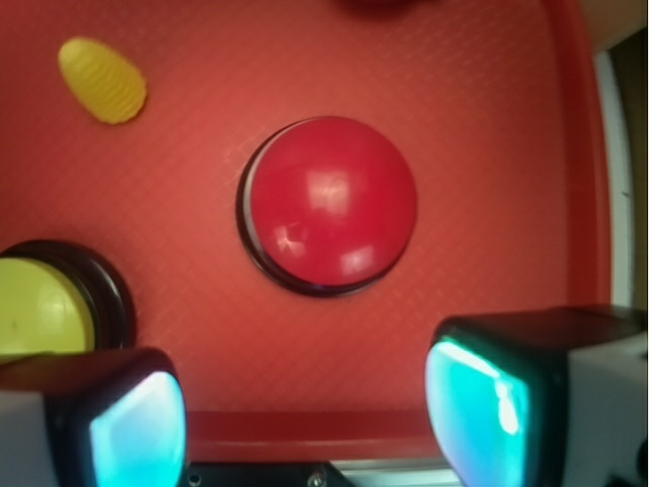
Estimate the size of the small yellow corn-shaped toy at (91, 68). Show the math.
Physical size ≈ 4.4 cm
Opposite edges: (65, 42), (136, 113)
Size in the image = √((136 - 65)² + (113 - 42)²) = 100 px
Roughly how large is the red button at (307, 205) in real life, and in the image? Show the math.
Physical size ≈ 8.1 cm
Opposite edges: (237, 205), (415, 205)
Size in the image = 415 - 237 = 178 px
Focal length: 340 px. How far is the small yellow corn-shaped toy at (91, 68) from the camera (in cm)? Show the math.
Depth = focal length × physical size / size in the image = 340 × 4.4 / 100 = 15.0 cm
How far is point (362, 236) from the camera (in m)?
0.143
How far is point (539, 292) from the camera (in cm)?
18.5
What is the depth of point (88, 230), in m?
0.168
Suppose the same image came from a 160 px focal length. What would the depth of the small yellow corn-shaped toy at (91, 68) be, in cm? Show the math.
Depth = focal length × physical size / size in the image = 160 × 4.4 / 100 = 7.0 cm
